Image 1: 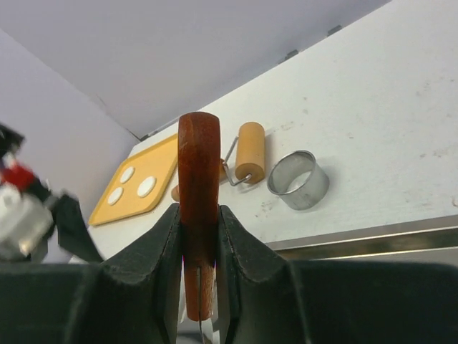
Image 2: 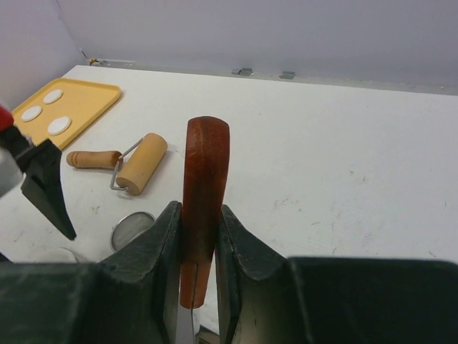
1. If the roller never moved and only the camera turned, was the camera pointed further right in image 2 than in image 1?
Yes
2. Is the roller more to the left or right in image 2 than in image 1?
Left
